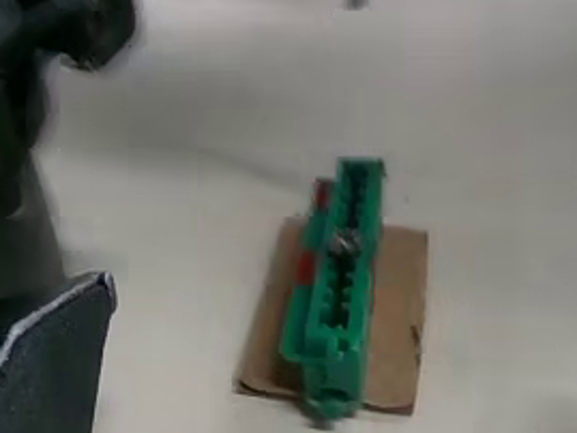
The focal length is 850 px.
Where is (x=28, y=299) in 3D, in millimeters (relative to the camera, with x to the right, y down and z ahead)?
(-27, 9, 90)

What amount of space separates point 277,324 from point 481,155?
6.3 centimetres

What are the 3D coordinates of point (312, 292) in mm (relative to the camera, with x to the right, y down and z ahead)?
(4, 12, 135)

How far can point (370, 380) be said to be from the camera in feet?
0.43

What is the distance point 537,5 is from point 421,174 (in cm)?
8.6

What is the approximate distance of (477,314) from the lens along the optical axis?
0.466ft

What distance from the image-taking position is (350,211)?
14.4 centimetres

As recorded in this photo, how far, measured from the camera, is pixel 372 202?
0.14 metres

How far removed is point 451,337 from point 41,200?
0.07 meters

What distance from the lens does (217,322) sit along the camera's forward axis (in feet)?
0.47

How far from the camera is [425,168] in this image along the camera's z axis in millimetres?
172

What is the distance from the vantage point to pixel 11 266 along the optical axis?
4.70 inches

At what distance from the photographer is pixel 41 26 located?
9.6 centimetres

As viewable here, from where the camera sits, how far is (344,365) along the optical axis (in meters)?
0.12

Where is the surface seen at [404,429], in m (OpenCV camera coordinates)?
(0.017, 0.032, 0.124)

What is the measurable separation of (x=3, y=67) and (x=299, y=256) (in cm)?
7.4

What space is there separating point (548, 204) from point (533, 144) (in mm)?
20
